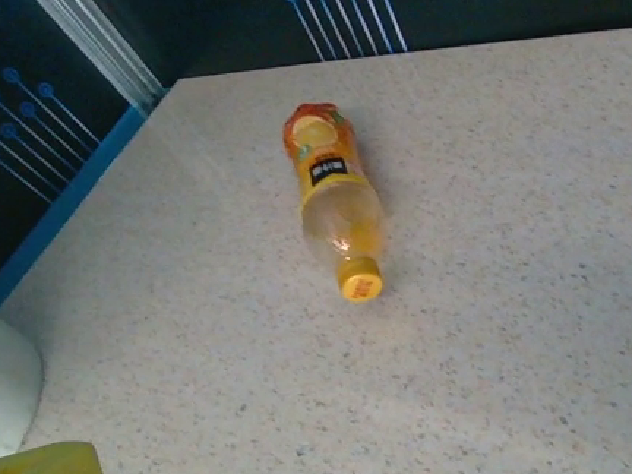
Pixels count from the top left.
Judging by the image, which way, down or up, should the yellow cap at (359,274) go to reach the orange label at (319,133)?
up
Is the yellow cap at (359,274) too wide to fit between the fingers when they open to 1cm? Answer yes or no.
yes
